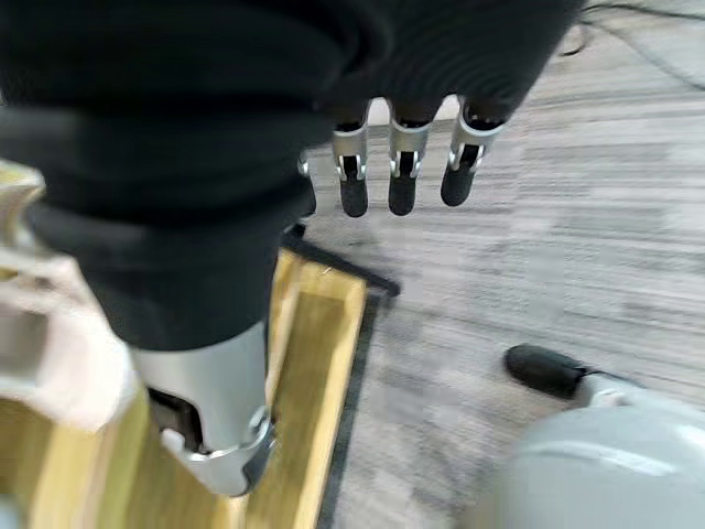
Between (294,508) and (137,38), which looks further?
(294,508)

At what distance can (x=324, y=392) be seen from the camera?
1.996ft

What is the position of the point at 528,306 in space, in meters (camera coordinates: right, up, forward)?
(0.319, -0.043, 0.578)

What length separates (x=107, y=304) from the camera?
0.170 ft

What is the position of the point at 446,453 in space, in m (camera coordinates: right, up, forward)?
(0.189, -0.292, 0.592)

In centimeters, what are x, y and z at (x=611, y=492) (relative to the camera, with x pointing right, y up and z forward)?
(10.7, -8.2, 13.4)

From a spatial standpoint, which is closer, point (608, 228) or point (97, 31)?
point (97, 31)

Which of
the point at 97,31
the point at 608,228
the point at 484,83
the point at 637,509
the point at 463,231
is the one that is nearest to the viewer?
the point at 97,31

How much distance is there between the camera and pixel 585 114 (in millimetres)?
595

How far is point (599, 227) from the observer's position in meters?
0.552

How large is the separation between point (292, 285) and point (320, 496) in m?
0.384

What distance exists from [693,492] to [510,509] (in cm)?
6.7

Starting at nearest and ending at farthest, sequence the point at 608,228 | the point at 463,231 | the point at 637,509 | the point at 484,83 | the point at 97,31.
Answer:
the point at 97,31 → the point at 484,83 → the point at 637,509 → the point at 608,228 → the point at 463,231

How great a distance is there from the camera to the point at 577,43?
62.3 centimetres

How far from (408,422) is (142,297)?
65.6cm

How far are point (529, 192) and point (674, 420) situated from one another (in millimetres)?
523

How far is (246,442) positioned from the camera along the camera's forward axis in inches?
2.93

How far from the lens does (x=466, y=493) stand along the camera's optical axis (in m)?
0.566

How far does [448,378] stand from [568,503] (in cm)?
49.8

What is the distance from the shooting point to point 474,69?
6.5 centimetres

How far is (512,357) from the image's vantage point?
56.0 centimetres

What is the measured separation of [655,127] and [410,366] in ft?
1.811

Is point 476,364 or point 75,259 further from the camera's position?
point 476,364
